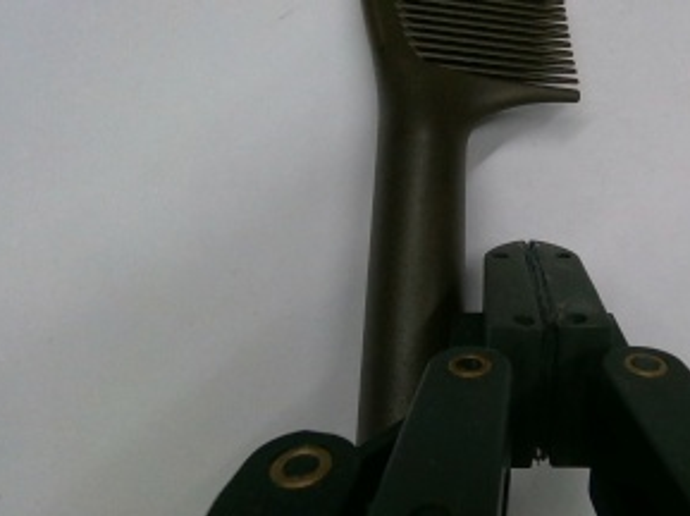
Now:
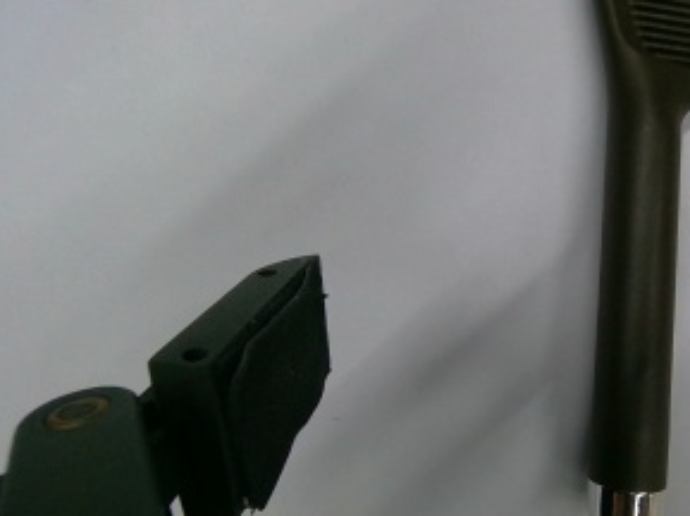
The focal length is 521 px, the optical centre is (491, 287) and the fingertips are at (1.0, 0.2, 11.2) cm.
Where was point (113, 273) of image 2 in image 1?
out of view
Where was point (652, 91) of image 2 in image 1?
[428, 100]
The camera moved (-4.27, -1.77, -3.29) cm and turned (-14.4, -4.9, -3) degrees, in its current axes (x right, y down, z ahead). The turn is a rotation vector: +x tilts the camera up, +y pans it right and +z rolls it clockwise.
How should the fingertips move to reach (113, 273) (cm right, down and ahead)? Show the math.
Match in image 1: out of view, so can't triangulate
Depth ~ 13.4 cm
Right of the camera ~ -9.9 cm
Down from the camera ~ -0.4 cm
From the fingertips = (right, down, depth) - fingertips = (-9.9, -0.4, 13.4) - (1.0, 0.2, 11.2) = (-10.9, -0.6, 2.2) cm
Would the fingertips close on that exact spot? no
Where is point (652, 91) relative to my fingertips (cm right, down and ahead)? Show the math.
Match in image 1: (428, 100)
Lens distortion: small
With the camera's turn undone = (428, 100) rotated by (14.4, 4.9, 3) degrees = (482, -67)
Shift in x = 482 - 652 = -170 px
Pixels from centre = 482 - 491 = -9 px
Depth = (focal length * move right - pixels from centre * move ahead) / shift = (521 * (-4.27) - (-9) * (-3.29)) / (-170) = (-2224.67 - 29.61) / (-170) = -2254.28 / (-170) = 13.3 cm
Right of the camera = (x - centre x) * depth / focal length = (652 - 491) * 13.3 / 521 = 4.1 cm
Down from the camera = (y - centre y) * depth / focal length = (91 - 287) * 13.3 / 521 = -5.0 cm
From the fingertips = (right, down, depth) - fingertips = (4.1, -5.0, 13.3) - (1.0, 0.2, 11.2) = (3.1, -5.2, 2.1) cm
Would the fingertips close on that exact spot? no
